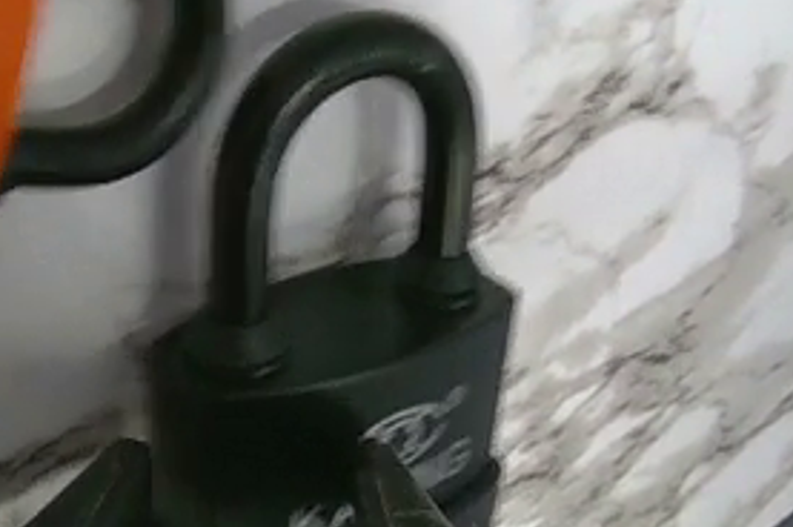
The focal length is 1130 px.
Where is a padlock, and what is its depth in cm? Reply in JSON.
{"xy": [310, 365], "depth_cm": 13.9}
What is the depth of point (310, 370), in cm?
13.8
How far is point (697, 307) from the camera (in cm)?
24.3
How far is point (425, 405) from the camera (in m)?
0.149
